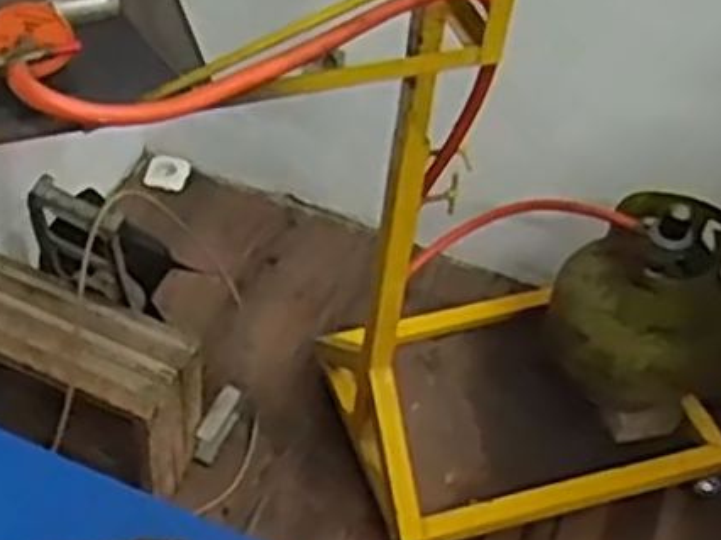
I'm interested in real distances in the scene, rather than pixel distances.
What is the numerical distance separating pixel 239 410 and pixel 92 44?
998 mm

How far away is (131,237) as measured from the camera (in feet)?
5.456

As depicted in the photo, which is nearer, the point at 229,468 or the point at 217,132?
the point at 229,468

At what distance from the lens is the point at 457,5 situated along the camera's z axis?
1.040 meters

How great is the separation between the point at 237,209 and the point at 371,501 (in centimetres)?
72.8

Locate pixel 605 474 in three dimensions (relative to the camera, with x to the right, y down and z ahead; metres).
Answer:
(0.363, 0.310, 1.718)

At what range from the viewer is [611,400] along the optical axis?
172.5cm

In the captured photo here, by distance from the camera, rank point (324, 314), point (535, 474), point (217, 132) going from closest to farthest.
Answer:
point (535, 474) < point (324, 314) < point (217, 132)

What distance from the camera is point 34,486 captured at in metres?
0.835

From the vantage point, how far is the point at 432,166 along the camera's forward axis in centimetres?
132.6

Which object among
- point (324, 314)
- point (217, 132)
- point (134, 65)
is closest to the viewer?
point (134, 65)

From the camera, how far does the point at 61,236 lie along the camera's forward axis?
4.827 ft

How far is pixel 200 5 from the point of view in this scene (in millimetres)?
1224

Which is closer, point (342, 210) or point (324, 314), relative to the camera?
point (324, 314)

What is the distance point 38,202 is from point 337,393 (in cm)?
60.4

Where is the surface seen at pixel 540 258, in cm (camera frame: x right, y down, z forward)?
(31.1, -2.1, 198.5)

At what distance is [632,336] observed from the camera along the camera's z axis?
1.648 meters

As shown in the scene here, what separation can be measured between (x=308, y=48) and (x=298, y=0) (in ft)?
0.979

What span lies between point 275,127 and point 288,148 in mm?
50

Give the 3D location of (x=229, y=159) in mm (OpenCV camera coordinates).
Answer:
(-264, -220, 2173)

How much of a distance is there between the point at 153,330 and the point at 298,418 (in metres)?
0.366

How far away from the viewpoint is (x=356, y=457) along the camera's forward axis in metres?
1.751

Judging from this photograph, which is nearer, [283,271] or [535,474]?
[535,474]
